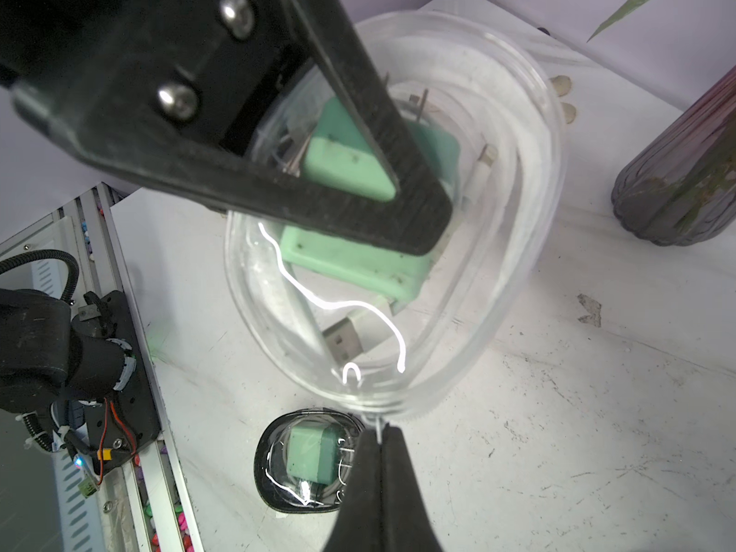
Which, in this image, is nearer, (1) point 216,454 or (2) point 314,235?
(2) point 314,235

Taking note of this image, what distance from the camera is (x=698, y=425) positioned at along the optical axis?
0.262 meters

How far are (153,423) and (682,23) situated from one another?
2.445 ft

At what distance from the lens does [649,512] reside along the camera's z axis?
24.9 cm

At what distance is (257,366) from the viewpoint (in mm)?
357

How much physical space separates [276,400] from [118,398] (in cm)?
18.6

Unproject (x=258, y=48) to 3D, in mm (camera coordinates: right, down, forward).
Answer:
(-25, -49, 71)

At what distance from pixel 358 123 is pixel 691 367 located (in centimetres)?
38.2

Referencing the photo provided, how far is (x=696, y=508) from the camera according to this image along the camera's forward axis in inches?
9.61

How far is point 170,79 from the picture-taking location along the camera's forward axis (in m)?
0.062

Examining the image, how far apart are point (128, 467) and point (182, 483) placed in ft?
0.224

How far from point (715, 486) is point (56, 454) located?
0.641m

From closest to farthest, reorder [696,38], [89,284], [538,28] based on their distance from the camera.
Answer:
[696,38] → [89,284] → [538,28]

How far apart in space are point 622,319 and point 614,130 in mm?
235

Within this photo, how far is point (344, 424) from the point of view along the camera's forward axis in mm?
291

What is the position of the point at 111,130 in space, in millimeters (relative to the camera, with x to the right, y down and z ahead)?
(-46, -25, 57)

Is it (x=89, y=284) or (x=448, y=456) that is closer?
(x=448, y=456)

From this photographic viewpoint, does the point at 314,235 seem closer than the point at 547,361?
Yes

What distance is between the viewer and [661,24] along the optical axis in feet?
1.194

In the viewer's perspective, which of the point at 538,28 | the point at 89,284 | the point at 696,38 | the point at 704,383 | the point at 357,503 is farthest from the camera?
the point at 538,28

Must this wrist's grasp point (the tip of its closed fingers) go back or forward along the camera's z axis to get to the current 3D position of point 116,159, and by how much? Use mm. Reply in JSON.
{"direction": "back", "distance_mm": 38}

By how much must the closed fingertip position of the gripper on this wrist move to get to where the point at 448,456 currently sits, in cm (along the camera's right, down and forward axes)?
(7.2, 10.8, 19.3)

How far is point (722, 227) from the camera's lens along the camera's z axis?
291mm

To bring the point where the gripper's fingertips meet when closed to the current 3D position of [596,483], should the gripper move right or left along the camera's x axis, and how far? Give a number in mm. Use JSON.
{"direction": "right", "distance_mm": 192}

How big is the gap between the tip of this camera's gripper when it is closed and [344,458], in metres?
0.216

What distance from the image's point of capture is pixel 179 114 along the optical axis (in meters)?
0.064

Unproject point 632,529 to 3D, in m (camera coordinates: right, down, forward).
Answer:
(0.214, 0.191, 0.247)
